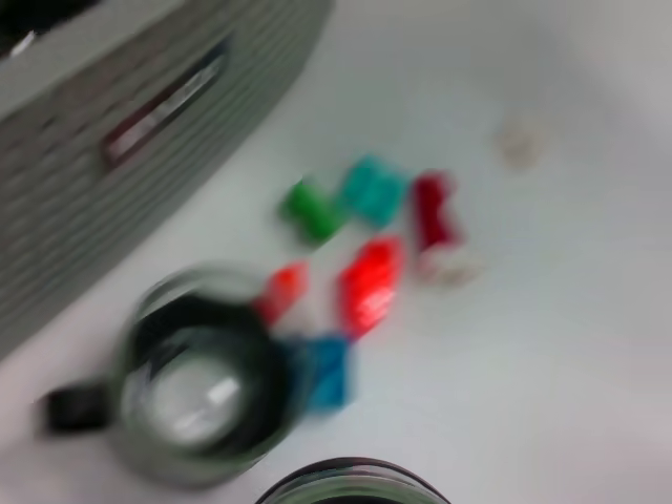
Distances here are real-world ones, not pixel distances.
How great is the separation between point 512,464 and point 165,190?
0.706 feet

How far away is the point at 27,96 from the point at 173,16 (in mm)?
53

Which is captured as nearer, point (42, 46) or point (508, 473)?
point (42, 46)

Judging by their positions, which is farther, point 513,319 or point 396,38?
point 396,38

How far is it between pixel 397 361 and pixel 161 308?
0.421 ft

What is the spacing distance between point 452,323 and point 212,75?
0.191 m

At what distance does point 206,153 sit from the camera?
0.292 metres

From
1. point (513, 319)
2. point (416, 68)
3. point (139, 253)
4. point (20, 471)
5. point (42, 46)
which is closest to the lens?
point (42, 46)

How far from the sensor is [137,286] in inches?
11.65

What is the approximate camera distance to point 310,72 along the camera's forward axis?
1.307 feet

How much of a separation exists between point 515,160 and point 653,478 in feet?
0.684

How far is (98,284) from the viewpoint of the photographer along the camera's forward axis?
0.949 ft

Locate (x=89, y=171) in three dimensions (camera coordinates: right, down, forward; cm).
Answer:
(-7.5, -2.6, 20.1)

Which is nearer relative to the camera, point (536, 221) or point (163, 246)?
point (163, 246)

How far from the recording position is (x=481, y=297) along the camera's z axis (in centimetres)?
36.8

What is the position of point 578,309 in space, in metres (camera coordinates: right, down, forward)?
(0.151, 0.032, 0.391)

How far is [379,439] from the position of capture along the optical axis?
0.998ft

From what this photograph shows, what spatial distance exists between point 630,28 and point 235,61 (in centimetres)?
44.8

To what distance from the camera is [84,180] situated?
7.95 inches

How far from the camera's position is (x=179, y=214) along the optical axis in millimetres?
322

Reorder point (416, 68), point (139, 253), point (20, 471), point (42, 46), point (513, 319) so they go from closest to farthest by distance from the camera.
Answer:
point (42, 46), point (20, 471), point (139, 253), point (513, 319), point (416, 68)

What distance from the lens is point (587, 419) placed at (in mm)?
356

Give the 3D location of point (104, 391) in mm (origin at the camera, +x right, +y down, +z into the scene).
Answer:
(-86, 52, 246)
